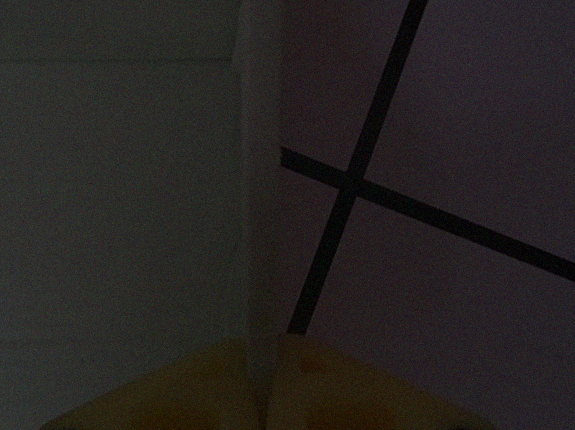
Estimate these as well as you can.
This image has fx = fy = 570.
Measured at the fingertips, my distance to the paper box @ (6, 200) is 0.061 m.
